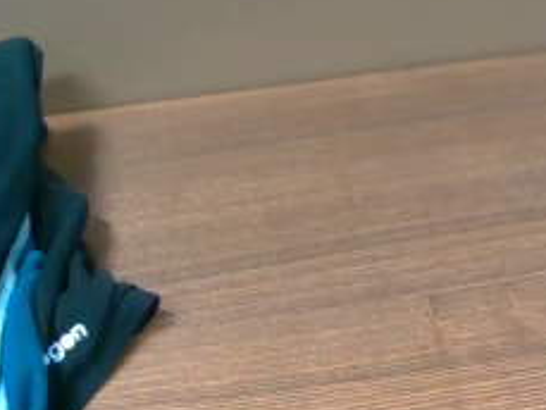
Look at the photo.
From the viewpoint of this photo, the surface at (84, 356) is 14.0 inches away.
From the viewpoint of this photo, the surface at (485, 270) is 15.6 inches away.
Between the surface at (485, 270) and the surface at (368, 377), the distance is 3.8 inches.
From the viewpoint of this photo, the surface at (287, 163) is 20.2 inches away.
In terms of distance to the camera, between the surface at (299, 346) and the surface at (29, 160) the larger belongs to the surface at (29, 160).
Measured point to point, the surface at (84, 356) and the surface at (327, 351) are 4.4 inches apart.
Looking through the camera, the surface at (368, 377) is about 13.5 inches away.
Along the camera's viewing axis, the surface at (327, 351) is 14.2 inches out.
